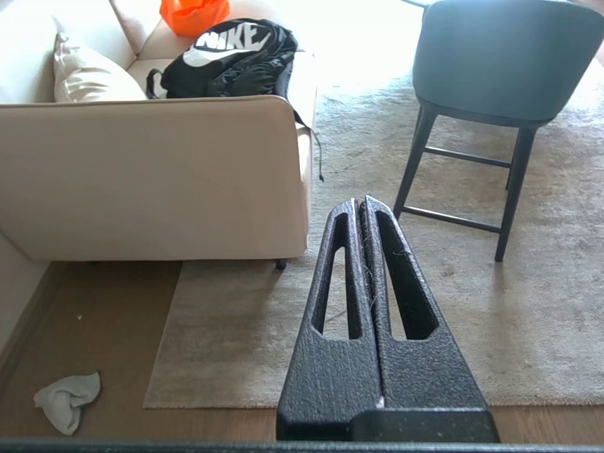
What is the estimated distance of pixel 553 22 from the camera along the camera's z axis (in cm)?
78.1

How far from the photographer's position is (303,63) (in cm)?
136.2

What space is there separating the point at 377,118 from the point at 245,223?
1.022 m

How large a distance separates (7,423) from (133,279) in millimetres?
487

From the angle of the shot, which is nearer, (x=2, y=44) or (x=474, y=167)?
(x=2, y=44)

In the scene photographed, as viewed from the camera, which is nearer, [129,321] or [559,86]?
[559,86]

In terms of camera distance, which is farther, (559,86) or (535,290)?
(535,290)

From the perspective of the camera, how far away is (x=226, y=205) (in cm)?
104.6

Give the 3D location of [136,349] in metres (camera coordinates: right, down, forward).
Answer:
(-0.486, 0.362, 1.220)

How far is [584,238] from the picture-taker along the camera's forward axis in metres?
1.335

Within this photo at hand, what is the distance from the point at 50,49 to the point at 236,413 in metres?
1.086

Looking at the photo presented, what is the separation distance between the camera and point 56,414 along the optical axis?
3.511 ft

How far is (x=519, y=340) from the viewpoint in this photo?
3.696ft

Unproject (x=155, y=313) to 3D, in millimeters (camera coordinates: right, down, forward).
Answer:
(-454, 272, 1292)

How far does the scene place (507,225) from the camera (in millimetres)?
1215

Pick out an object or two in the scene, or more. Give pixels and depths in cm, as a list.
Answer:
- cloth [65, 393]: 109.7 cm

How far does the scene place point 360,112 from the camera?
188.6cm

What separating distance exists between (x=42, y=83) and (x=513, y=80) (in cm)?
116.9
